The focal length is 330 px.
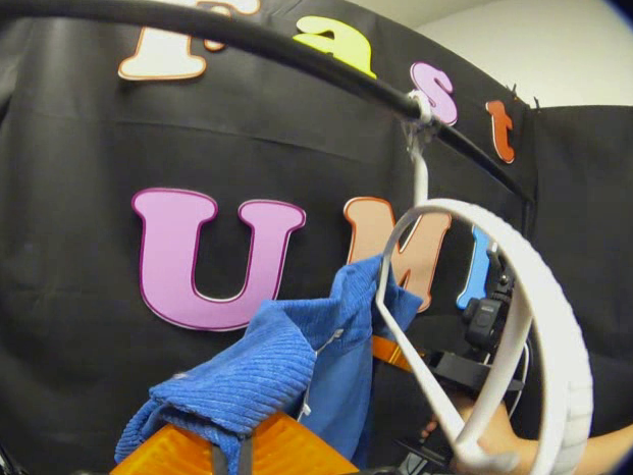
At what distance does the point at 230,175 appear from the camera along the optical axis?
0.552m

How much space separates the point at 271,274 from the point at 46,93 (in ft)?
1.900

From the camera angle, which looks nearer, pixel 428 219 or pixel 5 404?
pixel 5 404

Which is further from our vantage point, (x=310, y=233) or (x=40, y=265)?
(x=310, y=233)

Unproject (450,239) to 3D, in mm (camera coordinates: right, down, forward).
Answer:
(358, 1, 818)

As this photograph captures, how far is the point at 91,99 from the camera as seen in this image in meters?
0.426

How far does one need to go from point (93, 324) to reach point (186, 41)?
2.108 ft

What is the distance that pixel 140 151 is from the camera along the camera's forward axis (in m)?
0.475

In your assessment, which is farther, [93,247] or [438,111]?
[438,111]

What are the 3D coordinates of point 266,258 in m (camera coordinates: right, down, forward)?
(-0.090, 0.043, 0.589)

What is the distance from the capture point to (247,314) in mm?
580

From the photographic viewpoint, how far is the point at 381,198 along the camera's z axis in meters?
0.699

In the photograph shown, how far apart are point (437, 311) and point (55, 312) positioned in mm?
852

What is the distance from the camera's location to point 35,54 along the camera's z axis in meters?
0.348

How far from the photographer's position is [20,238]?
367 mm

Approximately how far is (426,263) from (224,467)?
750 mm

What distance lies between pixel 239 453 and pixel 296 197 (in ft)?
1.804

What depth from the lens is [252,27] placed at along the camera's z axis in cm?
11.1

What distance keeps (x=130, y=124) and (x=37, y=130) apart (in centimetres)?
17.4

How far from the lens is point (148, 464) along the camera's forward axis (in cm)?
6.8

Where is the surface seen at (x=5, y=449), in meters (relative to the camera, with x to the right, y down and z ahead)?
(-0.664, 0.576, 0.324)
